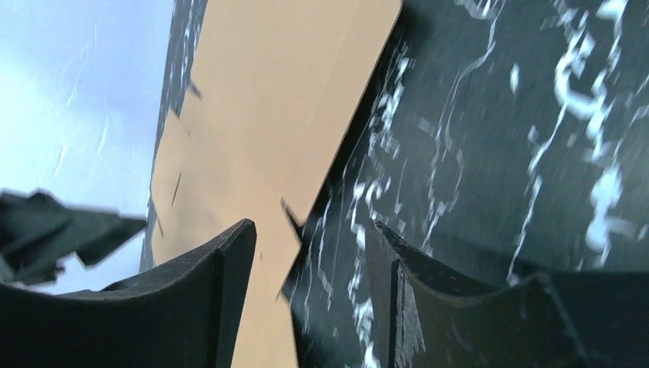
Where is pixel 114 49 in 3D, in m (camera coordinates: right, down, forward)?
(-0.390, -0.255, 0.607)

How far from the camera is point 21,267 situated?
0.251m

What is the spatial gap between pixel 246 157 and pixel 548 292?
0.329 m

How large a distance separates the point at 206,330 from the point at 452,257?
0.124 metres

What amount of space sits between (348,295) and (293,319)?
0.069 metres

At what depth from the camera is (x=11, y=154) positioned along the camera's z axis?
0.550 meters

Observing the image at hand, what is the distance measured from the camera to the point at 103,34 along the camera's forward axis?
59.2 centimetres

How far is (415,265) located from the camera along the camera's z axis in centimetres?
9.0

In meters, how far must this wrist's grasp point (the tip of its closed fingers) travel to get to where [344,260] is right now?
0.084

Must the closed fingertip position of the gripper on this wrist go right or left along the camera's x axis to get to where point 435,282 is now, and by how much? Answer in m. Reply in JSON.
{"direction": "right", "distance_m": 0.033}

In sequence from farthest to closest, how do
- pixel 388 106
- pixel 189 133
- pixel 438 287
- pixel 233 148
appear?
pixel 189 133 → pixel 233 148 → pixel 388 106 → pixel 438 287

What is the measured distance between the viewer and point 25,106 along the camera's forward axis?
548 mm

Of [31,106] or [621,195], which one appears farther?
[31,106]

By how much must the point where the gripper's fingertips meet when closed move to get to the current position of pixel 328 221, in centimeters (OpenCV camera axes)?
(1.0, 0.7, 9.0)

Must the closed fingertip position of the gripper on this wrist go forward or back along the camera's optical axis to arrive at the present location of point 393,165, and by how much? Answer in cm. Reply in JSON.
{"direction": "forward", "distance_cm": 5.0}

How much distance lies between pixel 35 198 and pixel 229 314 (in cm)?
37.8

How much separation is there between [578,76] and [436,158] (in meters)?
0.068

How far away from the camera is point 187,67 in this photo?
0.517m

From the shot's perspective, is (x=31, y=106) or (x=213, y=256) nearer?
(x=213, y=256)

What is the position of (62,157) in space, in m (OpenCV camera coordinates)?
(-0.474, -0.054, 0.592)

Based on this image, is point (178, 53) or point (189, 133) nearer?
point (189, 133)

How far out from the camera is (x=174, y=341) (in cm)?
6.8

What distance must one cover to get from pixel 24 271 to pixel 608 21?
15.04 inches

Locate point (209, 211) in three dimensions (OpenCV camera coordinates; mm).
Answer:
(-143, 30, 408)

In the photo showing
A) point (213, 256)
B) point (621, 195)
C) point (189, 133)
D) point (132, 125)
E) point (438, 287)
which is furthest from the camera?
point (132, 125)

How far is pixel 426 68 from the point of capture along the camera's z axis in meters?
0.187

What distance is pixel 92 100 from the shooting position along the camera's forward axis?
0.600m
